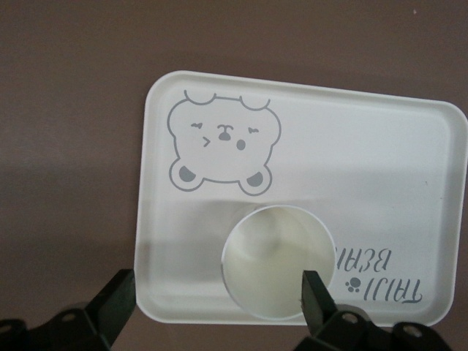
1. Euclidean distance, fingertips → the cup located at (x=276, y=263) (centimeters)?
Roughly 10.8cm.
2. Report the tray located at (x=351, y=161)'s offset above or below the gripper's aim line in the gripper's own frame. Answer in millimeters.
Up 69mm.
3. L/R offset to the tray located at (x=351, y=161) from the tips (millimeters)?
Right 121mm.
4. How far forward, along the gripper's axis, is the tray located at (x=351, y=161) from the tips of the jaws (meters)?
Roughly 0.115m.
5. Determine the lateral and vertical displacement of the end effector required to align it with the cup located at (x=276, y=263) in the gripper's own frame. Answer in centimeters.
Right 4.7cm and down 2.4cm.
